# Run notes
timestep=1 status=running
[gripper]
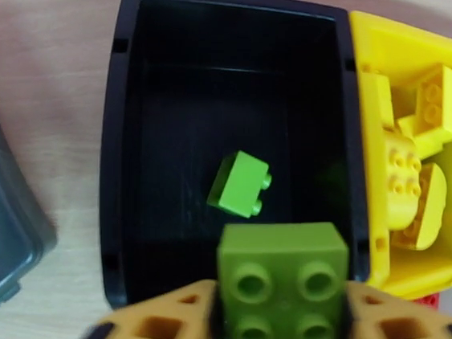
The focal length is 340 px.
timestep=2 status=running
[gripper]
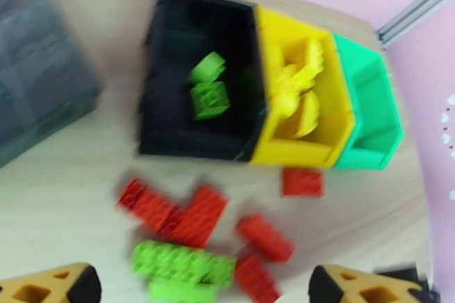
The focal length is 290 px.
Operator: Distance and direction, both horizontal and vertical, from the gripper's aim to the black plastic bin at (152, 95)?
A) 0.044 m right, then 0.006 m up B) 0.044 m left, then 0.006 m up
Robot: B)
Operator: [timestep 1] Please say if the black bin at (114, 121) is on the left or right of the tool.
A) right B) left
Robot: B)
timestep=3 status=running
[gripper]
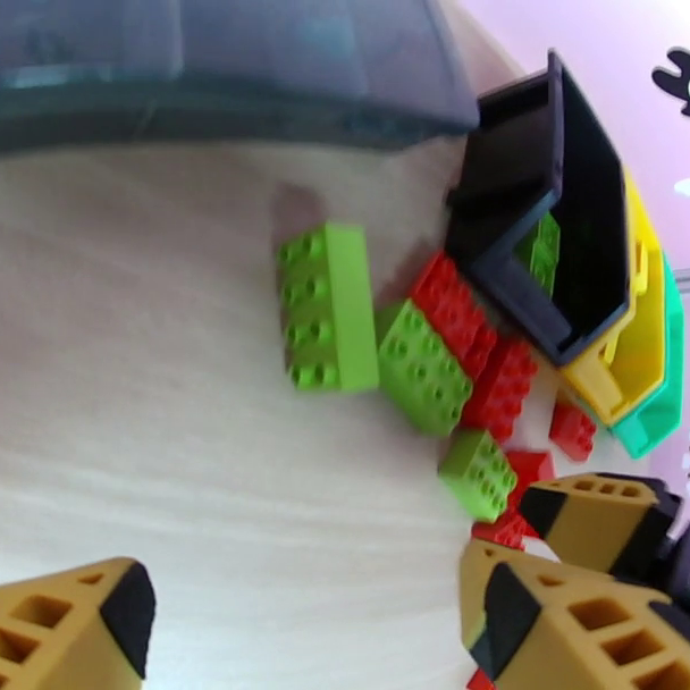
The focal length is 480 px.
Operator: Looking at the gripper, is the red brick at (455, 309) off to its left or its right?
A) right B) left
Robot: A)
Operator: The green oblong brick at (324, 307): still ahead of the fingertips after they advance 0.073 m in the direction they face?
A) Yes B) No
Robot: A)
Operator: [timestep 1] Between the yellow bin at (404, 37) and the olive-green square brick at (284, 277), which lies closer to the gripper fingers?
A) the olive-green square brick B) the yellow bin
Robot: A)
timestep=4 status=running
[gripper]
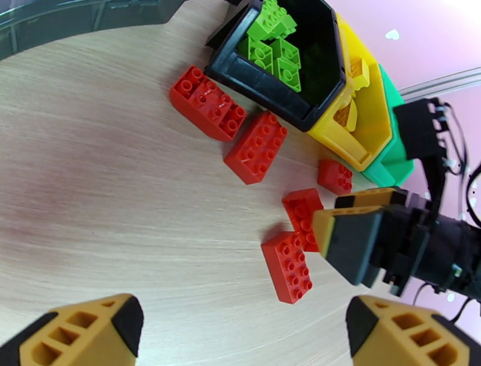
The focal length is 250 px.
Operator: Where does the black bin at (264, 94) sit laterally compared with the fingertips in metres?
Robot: 0.017 m right
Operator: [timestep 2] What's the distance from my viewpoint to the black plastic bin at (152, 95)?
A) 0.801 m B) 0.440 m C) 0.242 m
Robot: C)
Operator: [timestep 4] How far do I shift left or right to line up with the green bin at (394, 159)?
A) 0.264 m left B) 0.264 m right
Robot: B)
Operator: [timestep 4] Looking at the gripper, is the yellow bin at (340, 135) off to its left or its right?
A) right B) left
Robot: A)
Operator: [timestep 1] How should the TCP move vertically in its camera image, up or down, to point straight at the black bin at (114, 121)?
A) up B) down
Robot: A)
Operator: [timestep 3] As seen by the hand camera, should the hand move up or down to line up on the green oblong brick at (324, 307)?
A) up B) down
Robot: A)
